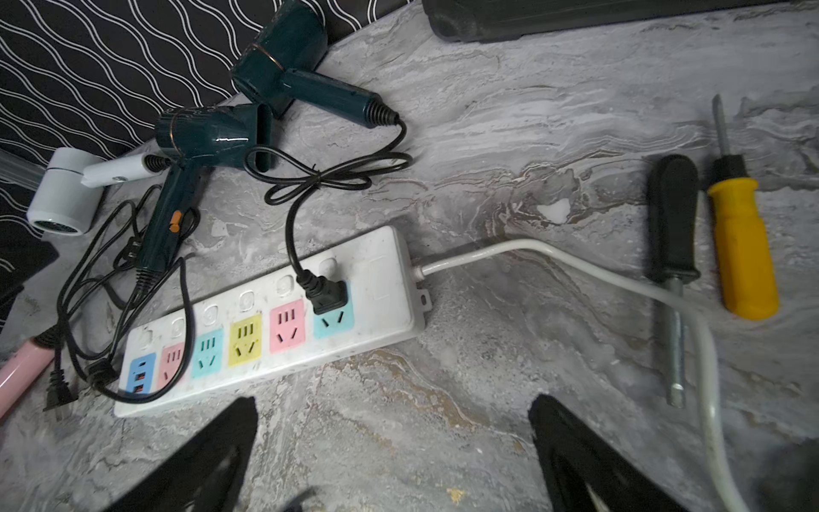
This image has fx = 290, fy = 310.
Between the black plug at x=325, y=292 and the power strip at x=262, y=336, my fingertips are closest to the black plug.
